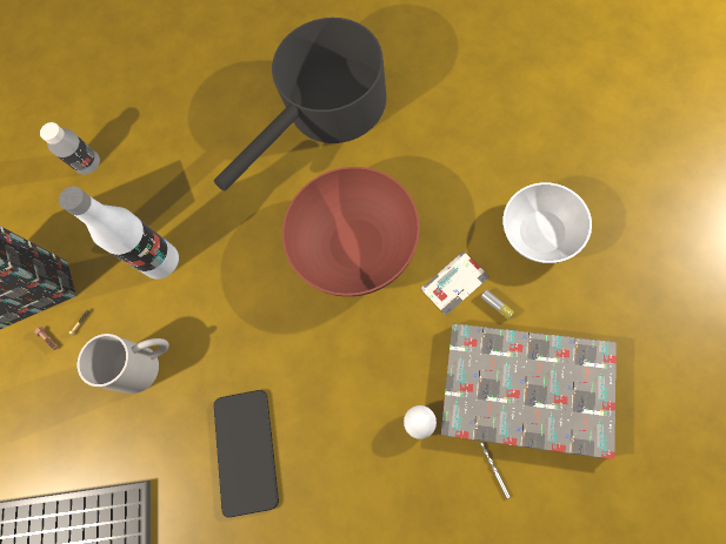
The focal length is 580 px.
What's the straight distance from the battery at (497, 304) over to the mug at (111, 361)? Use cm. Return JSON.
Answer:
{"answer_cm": 56.0}
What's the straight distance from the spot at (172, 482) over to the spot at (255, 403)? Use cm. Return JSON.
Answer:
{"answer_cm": 15.2}
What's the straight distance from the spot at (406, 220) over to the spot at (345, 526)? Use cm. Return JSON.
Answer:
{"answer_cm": 42.6}
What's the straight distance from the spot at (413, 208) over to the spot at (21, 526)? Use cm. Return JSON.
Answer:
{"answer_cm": 68.1}
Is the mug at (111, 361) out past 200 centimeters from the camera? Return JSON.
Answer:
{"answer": false}
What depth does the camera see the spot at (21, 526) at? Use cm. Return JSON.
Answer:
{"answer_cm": 79.1}
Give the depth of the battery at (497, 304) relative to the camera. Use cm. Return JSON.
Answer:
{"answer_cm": 80.5}
